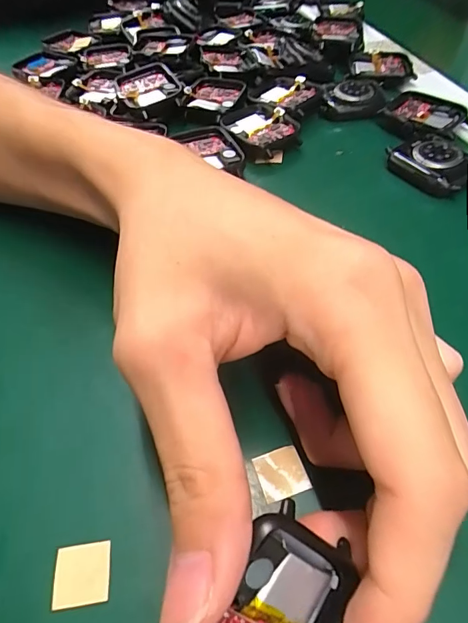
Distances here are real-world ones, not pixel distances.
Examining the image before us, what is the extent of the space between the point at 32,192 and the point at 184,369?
12.7 centimetres

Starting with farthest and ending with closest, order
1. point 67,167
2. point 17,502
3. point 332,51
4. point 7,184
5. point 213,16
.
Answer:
point 213,16, point 332,51, point 7,184, point 67,167, point 17,502

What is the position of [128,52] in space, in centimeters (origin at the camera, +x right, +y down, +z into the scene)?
(-8.0, -19.5, 32.3)

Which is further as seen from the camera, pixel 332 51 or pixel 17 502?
pixel 332 51

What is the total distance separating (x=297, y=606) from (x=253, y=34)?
1.260 ft

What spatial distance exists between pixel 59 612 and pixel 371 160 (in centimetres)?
25.0

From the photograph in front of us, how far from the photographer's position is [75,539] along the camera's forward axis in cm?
12.9

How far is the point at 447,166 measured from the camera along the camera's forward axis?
225 mm

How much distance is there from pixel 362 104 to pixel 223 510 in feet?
0.876

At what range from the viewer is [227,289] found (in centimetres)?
11.2

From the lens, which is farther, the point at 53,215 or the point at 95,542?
the point at 53,215

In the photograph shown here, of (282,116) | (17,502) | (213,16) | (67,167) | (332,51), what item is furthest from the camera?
(213,16)

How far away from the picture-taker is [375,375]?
0.302 feet

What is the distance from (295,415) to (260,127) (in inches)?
7.50

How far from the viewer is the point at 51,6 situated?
39.2 centimetres

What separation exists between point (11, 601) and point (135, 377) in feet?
0.250

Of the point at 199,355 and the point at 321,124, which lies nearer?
the point at 199,355

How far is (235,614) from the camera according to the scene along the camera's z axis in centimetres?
9.7

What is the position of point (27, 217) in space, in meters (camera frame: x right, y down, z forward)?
(-0.106, -0.048, 0.219)

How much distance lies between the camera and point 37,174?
17.7 centimetres

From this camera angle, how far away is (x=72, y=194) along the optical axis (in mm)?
172

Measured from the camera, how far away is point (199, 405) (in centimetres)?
10.6

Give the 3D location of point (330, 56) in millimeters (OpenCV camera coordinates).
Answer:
(71, -188, 315)
